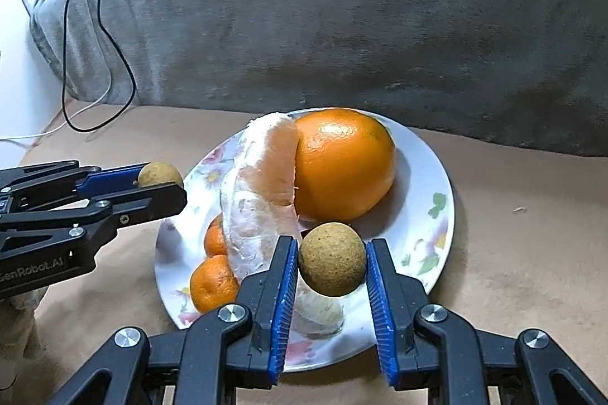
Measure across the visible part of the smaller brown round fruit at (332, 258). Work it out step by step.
Real span ≈ 2.7 cm
Edges: (332, 222), (332, 296)
Span in the image = 296 - 222 = 74 px
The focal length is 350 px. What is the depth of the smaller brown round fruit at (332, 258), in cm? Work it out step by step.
Distance from the camera = focal length * real span / span in the image = 350 * 2.7 / 74 = 12.8 cm
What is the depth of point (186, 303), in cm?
16.7
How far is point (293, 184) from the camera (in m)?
0.166
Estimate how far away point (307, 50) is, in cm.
23.9
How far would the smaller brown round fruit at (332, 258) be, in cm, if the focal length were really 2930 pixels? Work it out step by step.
Distance from the camera = focal length * real span / span in the image = 2930 * 2.7 / 74 = 106.9 cm
